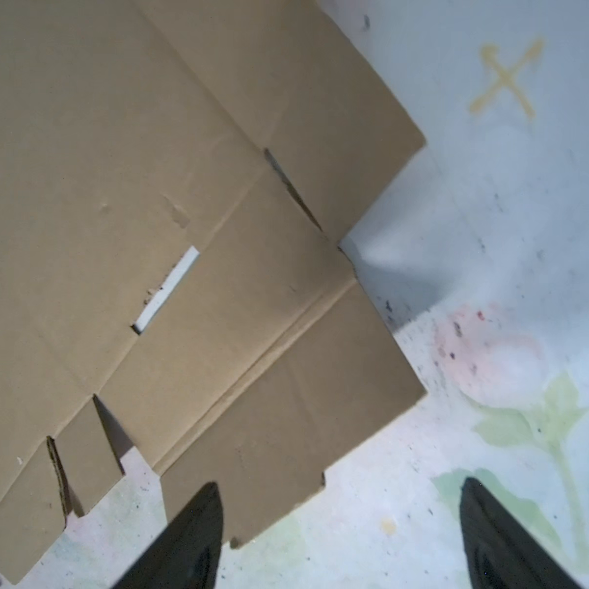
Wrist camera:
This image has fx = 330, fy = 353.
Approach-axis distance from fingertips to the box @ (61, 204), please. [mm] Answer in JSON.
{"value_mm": 115}
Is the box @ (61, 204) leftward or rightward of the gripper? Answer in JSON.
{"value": "left"}
